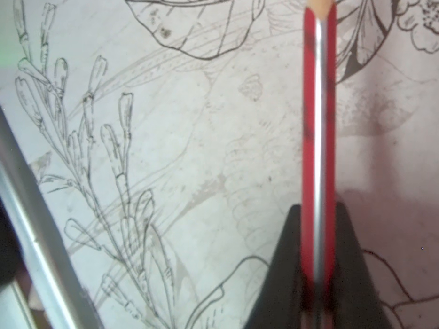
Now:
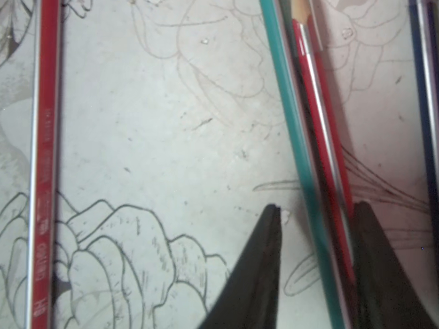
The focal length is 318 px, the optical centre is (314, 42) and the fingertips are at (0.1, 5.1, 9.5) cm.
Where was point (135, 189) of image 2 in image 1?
out of view
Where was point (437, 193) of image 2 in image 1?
out of view
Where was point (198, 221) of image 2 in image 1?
out of view
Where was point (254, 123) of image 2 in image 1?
out of view
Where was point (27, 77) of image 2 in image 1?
[366, 110]
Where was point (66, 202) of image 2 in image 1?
[397, 281]
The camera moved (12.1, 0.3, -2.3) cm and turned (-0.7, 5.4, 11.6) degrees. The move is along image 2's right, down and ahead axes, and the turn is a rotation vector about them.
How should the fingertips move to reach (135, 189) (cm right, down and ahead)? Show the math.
Same point in image 1: out of view, so can't triangulate
Estimated depth ≈ 11.5 cm
Right of the camera ≈ -6.5 cm
Down from the camera ≈ 5.0 cm
Offset = (right, down, depth) - fingertips = (-6.5, 5.0, 11.5) - (0.1, 5.1, 9.5) = (-6.6, -0.1, 2.0) cm
Between the fingers? no
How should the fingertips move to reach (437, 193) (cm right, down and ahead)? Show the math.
Same point in image 1: out of view, so can't triangulate
Estimated depth ≈ 9.7 cm
Right of the camera ≈ 3.7 cm
Down from the camera ≈ 4.3 cm
Offset = (right, down, depth) - fingertips = (3.7, 4.3, 9.7) - (0.1, 5.1, 9.5) = (3.6, -0.8, 0.2) cm
Between the fingers? maybe
